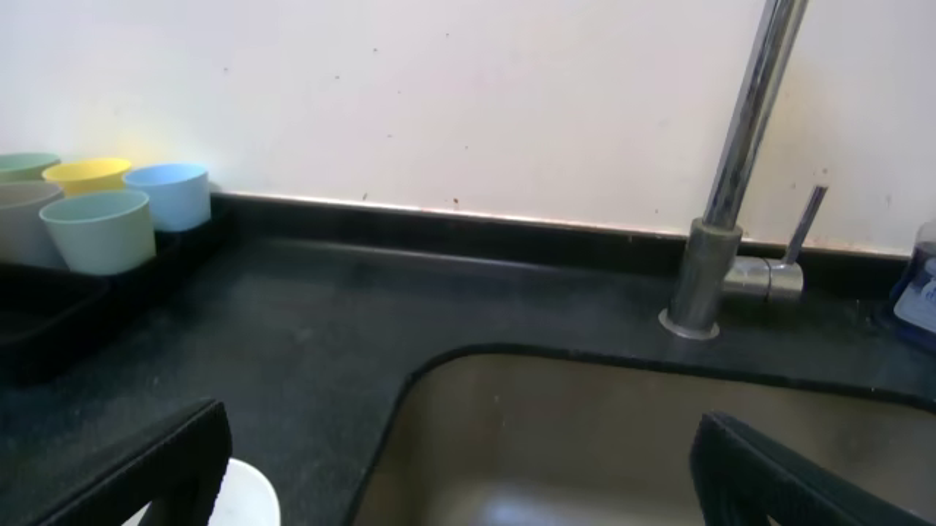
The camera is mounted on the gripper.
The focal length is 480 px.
The arm brings its fingertips to the white cup at (242, 501) by translating the gripper 123 millimeters to the left, 159 millimeters down and 91 millimeters forward.
Relative to the end effector, the faucet at (727, 219) falls on the right.
Projected onto the approach axis, the distance from the fingertips to the faucet at (727, 219) comes to 272 millimeters.
